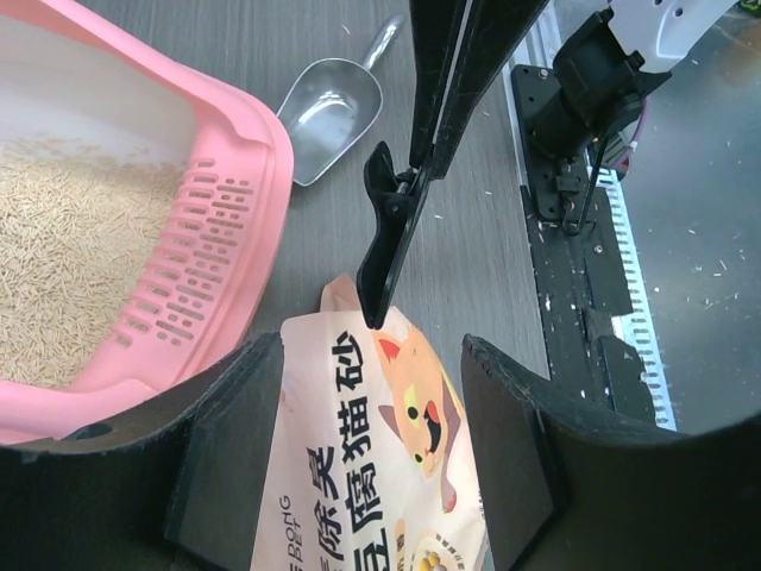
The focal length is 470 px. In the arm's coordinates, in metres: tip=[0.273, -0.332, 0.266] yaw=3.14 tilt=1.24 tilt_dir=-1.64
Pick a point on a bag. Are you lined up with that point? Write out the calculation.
Bag: pixel (371, 488)
Where the gripper would land, going straight down: (344, 378)
Error right in the image ≈ 0.017 m
Error up in the image ≈ -0.048 m
Image right, in the arm's axes = (cos(yaw), sin(yaw)) = (cos(3.14), sin(3.14)) = (-1.000, 0.002)
Image up, in the arm's axes = (-sin(yaw), cos(yaw)) = (-0.002, -1.000)
Move = error right * image right + error up * image up = 0.017 * (-1.000, 0.002) + (-0.048) * (-0.002, -1.000) = (-0.017, 0.048) m
Target = tip + move = (0.273, -0.332) + (-0.017, 0.048) = (0.256, -0.284) m
Distance to move = sqrt((-0.017)^2 + 0.048^2) = 0.051 m
Lined up (within 0.02 m)? 0.051 >= 0.02, so no
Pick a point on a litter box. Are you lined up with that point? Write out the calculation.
Litter box: pixel (83, 86)
Where the gripper would land, going straight down: (344, 378)
Error right in the image ≈ -0.206 m
Error up in the image ≈ 0.259 m
Image right, in the arm's axes = (cos(yaw), sin(yaw)) = (cos(3.14), sin(3.14)) = (-1.000, 0.002)
Image up, in the arm's axes = (-sin(yaw), cos(yaw)) = (-0.002, -1.000)
Move = error right * image right + error up * image up = -0.206 * (-1.000, 0.002) + 0.259 * (-0.002, -1.000) = (0.205, -0.259) m
Target = tip + move = (0.273, -0.332) + (0.205, -0.259) = (0.478, -0.591) m
Distance to move = sqrt(0.205^2 + (-0.259)^2) = 0.330 m
Lined up (within 0.02 m)? 0.330 >= 0.02, so no
